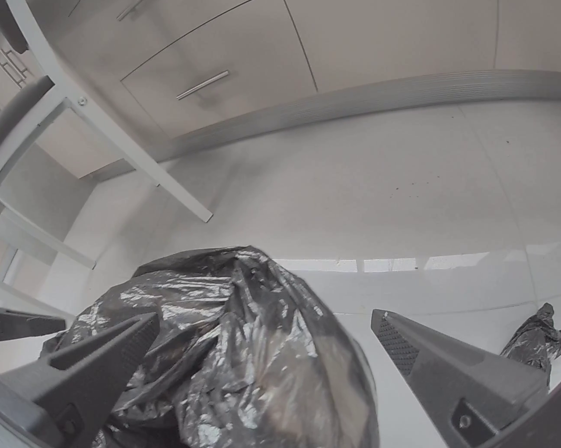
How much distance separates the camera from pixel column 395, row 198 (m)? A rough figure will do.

approx. 0.38 m

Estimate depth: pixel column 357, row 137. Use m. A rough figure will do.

approx. 0.48 m

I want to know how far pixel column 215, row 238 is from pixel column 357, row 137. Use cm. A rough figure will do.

approx. 39 cm

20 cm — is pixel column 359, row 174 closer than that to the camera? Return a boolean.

false

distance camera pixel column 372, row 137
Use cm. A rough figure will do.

approx. 46 cm

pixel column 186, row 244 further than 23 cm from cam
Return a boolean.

true

